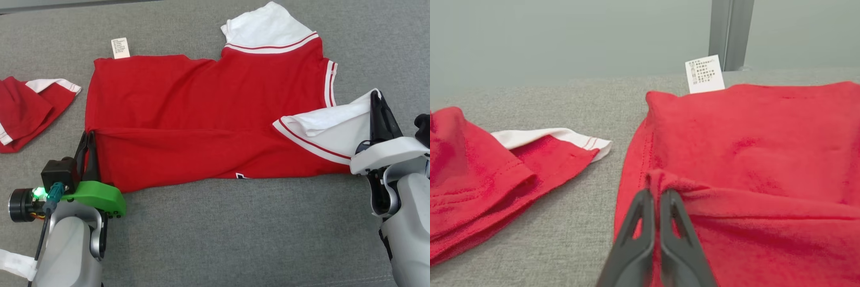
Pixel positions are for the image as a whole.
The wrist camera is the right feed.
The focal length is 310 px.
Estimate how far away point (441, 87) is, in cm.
63.7
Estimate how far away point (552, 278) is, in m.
0.142
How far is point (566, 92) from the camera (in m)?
0.293
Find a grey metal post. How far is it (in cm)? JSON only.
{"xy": [737, 17], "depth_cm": 54.9}
